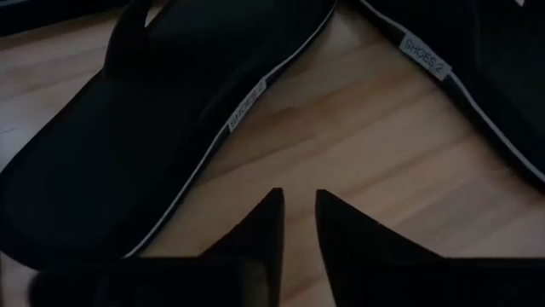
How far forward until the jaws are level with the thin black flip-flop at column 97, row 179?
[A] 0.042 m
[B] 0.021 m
B
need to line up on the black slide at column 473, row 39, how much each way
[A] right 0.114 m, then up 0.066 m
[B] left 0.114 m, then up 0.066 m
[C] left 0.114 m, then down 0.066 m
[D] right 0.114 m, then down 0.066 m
A
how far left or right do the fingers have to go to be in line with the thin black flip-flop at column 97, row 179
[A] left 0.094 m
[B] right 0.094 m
A
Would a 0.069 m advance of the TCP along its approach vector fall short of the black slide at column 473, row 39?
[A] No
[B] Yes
B
